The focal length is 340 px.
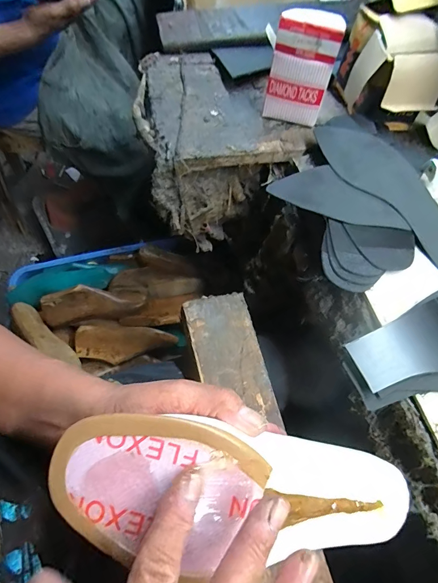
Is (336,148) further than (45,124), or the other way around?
(45,124)

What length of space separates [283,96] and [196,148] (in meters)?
0.131

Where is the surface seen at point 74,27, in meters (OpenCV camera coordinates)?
(-0.336, -0.612, 0.808)

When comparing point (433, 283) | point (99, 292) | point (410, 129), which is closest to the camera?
point (433, 283)

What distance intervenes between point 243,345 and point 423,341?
0.685ft

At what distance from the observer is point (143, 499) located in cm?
20.0

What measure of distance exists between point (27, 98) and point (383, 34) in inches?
29.90

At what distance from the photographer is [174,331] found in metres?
0.738

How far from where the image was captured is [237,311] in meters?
0.471

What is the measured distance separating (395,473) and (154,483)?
19.5 cm

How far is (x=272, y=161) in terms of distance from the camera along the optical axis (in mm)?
462

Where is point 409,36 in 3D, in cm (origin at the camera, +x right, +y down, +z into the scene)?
(22.7, -30.3, 41.3)

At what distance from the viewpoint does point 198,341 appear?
1.445 ft

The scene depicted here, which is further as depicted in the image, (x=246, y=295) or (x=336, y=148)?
(x=246, y=295)

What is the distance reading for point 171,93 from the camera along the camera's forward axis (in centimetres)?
49.7

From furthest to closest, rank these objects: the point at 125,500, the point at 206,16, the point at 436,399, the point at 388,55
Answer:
the point at 206,16
the point at 388,55
the point at 436,399
the point at 125,500

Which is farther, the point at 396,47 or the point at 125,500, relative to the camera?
the point at 396,47

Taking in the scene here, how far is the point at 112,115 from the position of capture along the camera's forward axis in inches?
31.95

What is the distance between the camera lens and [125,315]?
29.85 inches

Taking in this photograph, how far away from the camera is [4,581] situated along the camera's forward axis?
211 mm

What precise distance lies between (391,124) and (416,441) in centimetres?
40.0

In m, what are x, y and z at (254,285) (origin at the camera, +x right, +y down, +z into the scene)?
(0.057, -0.009, 0.552)

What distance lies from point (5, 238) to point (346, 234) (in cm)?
122.6
